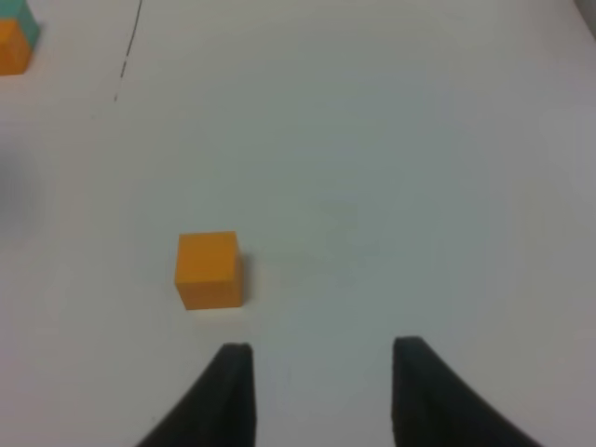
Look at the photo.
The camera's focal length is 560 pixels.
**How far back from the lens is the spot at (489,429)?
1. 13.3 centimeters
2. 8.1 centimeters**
2.

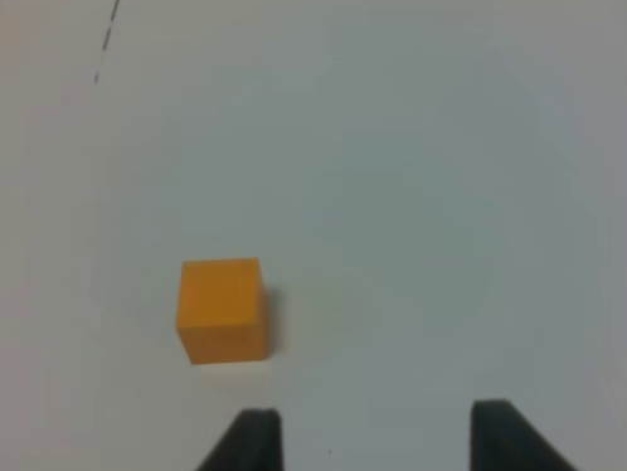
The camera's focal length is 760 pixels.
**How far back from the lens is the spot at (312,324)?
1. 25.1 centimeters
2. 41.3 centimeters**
2.

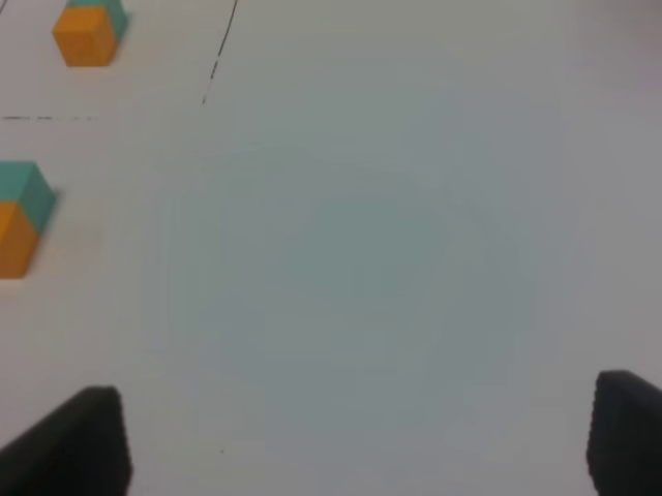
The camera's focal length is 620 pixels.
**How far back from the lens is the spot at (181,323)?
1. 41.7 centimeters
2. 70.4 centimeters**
1.

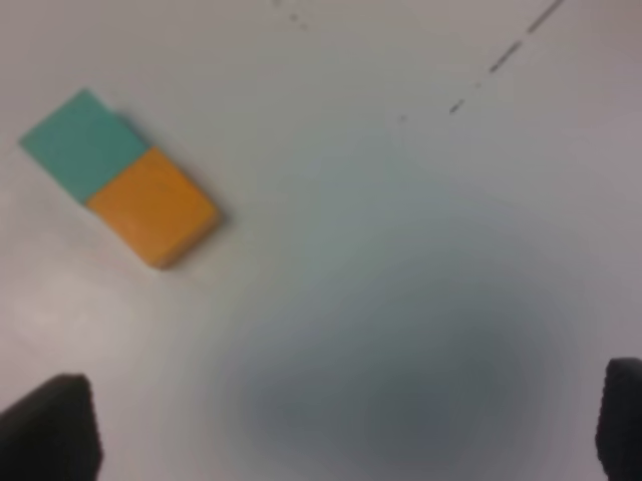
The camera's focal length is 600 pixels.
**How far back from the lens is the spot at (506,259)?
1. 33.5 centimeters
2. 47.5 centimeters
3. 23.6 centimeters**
1.

